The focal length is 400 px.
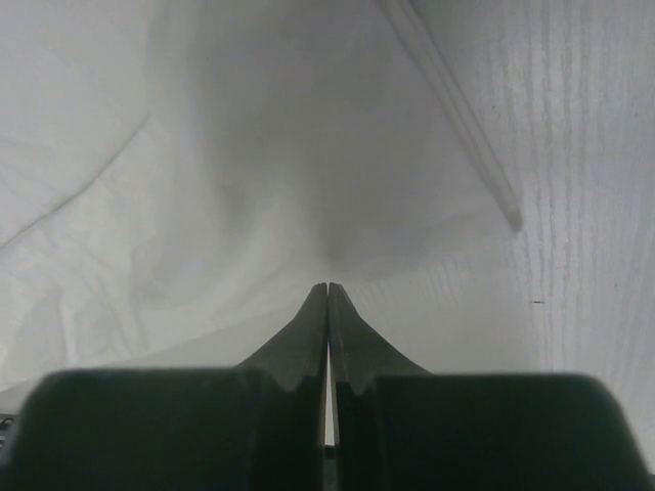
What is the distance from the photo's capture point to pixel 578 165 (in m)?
0.117

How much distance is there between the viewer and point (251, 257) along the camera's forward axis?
180mm

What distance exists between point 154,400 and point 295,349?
2.25 inches

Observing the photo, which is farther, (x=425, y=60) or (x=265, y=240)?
(x=265, y=240)

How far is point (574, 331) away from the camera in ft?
0.548

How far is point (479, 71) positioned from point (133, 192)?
141 mm

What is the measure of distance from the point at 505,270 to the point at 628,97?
70 mm

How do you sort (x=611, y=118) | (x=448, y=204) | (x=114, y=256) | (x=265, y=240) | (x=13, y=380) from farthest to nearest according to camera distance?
(x=13, y=380) > (x=114, y=256) > (x=265, y=240) > (x=448, y=204) > (x=611, y=118)

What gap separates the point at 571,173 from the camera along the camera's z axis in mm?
120

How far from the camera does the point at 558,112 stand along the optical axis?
4.26 inches

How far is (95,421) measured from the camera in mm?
35

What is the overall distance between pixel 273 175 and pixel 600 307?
136 millimetres

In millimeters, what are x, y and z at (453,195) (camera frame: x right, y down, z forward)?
(42, -19, 134)

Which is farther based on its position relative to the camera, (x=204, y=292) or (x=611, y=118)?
(x=204, y=292)

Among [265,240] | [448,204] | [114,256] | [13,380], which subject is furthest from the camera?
[13,380]

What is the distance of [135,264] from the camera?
205 millimetres

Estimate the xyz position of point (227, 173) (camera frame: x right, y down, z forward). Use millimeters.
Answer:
(-38, -29, 150)

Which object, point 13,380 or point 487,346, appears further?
point 13,380

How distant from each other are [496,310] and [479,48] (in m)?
0.108

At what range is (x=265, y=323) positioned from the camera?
0.709 feet

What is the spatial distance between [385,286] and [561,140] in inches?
3.45

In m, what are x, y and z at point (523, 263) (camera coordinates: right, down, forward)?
(0.073, 0.005, 0.148)

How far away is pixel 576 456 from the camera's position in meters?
0.033
